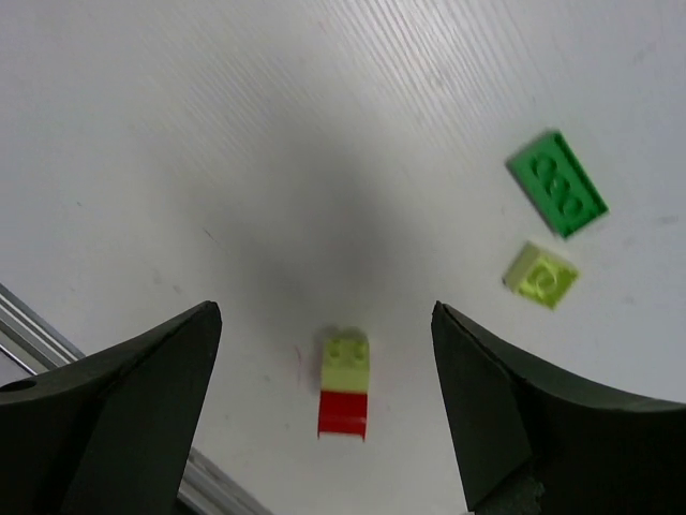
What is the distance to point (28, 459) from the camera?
0.199 feet

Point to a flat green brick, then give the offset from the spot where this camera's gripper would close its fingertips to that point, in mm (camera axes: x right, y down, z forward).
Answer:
(556, 184), offset (139, -66, 111)

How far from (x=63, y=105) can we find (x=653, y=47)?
1.153ft

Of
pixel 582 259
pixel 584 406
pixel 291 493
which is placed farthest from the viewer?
pixel 291 493

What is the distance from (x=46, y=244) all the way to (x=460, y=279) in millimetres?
298

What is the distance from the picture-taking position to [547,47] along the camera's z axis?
0.773 feet

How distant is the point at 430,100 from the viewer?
0.250 metres

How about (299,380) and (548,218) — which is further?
(299,380)

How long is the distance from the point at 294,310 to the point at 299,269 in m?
0.034

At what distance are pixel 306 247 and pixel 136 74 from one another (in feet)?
0.487

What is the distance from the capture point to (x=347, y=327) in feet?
1.038

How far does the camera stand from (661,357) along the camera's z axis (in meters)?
0.315

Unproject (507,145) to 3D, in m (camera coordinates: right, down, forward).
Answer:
(0.101, -0.073, 0.258)

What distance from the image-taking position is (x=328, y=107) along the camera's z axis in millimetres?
254

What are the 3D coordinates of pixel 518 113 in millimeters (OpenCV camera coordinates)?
(105, -91, 250)

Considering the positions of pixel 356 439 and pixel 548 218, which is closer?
pixel 548 218

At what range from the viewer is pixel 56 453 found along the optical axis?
0.216 feet

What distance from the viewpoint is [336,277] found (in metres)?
0.300
